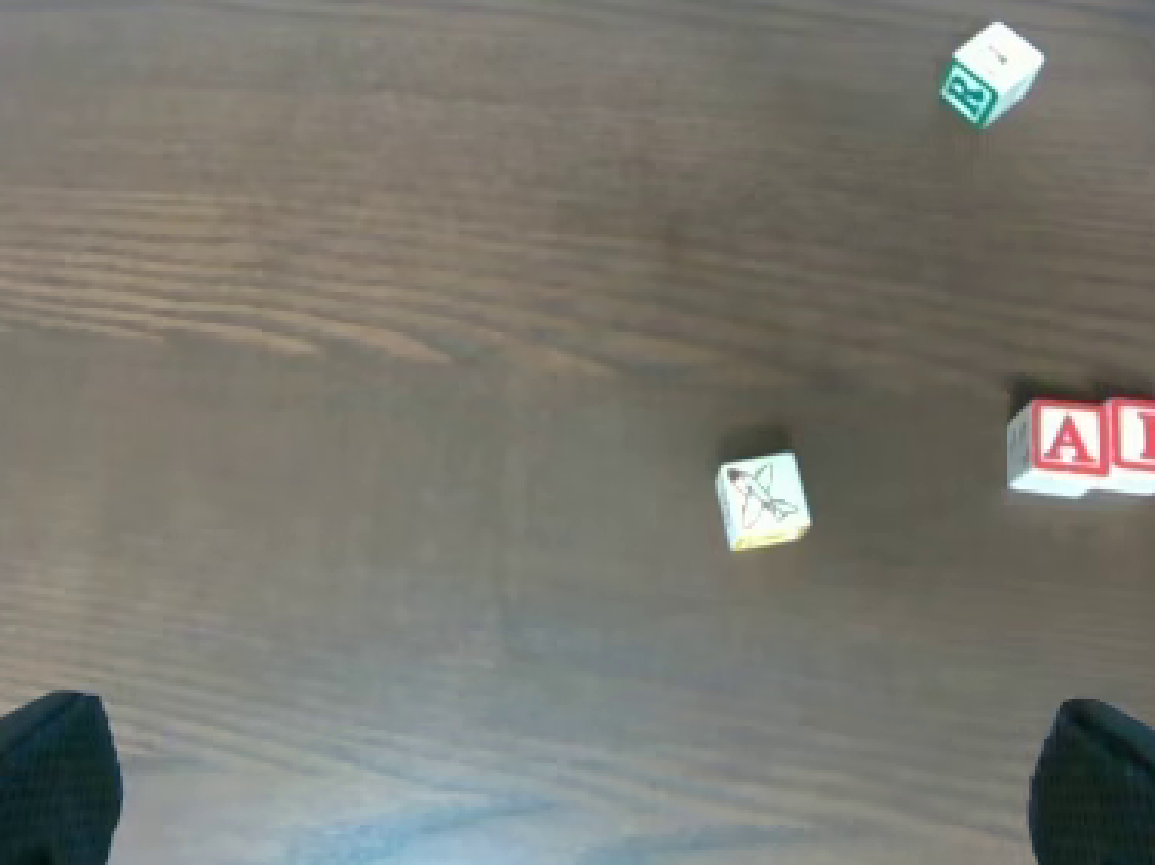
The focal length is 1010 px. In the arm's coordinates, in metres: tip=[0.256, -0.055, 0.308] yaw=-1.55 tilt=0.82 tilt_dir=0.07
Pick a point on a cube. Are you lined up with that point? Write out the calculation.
Cube: at (993, 69)
Where the gripper would land if it went straight down: (599, 769)
Error right in the picture ≈ 0.181 m
Error up in the picture ≈ 0.300 m
Picture right, in the arm's axes = (cos(yaw), sin(yaw)) = (cos(-1.55), sin(-1.55)) = (0.021, -1.000)
Picture up, in the arm's axes = (-sin(yaw), cos(yaw)) = (1.000, 0.021)
Move = error right × picture right + error up × picture up = 0.181 × (0.021, -1.000) + 0.300 × (1.000, 0.021) = (0.304, -0.175) m
New position = tip + move = (0.256, -0.055) + (0.304, -0.175) = (0.560, -0.230) m
Length of the move = √(0.304² + (-0.175)²) = 0.351 m
Lined up (within 0.02 m)? 0.351 ≥ 0.02, so no
